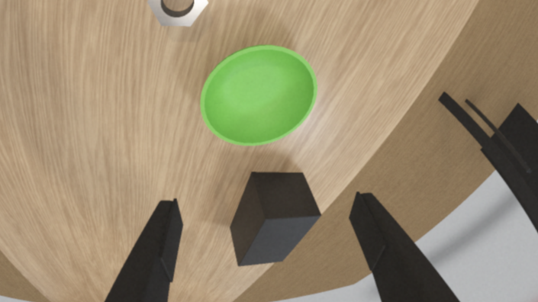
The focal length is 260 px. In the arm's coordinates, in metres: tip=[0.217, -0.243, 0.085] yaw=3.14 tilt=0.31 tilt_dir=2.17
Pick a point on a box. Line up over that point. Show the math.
Box: pixel (272, 216)
Spot straight below the gripper: (228, 77)
Error right in the image ≈ 0.027 m
Error up in the image ≈ -0.123 m
Image right, in the arm's axes = (cos(yaw), sin(yaw)) = (cos(3.14), sin(3.14)) = (-1.000, 0.002)
Image up, in the arm's axes = (-sin(yaw), cos(yaw)) = (-0.002, -1.000)
Move = error right × image right + error up × image up = 0.027 × (-1.000, 0.002) + (-0.123) × (-0.002, -1.000) = (-0.027, 0.123) m
Goal = tip + move = (0.217, -0.243) + (-0.027, 0.123) = (0.190, -0.120) m
Distance to move = √((-0.027)² + 0.123²) = 0.126 m
Lined up before the move (within 0.02 m)? 0.126 ≥ 0.02, so no
